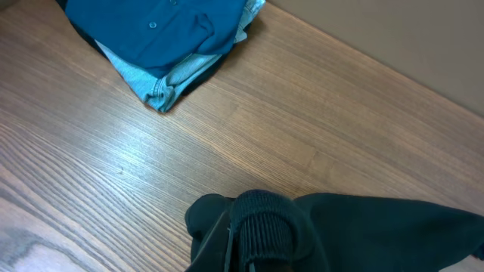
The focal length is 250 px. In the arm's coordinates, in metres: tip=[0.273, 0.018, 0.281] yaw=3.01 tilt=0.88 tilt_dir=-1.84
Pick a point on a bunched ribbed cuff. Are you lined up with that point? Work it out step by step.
Bunched ribbed cuff: at (260, 226)
Spot straight below the gripper: (208, 237)
Error right in the picture: about 0.003 m
Error up in the picture: about -0.003 m
Picture right, in the arm's axes = (cos(yaw), sin(yaw)) = (cos(3.01), sin(3.01)) = (-0.991, 0.131)
Picture up, in the arm's axes = (-sin(yaw), cos(yaw)) = (-0.131, -0.991)
Move = error right * picture right + error up * picture up = 0.003 * (-0.991, 0.131) + (-0.003) * (-0.131, -0.991) = (-0.003, 0.003) m
Goal = tip + move = (0.273, 0.018) + (-0.003, 0.003) = (0.270, 0.021) m
Distance to move = sqrt((-0.003)^2 + 0.003^2) = 0.004 m
Lined up (within 0.02 m)? 0.004 < 0.02, so yes
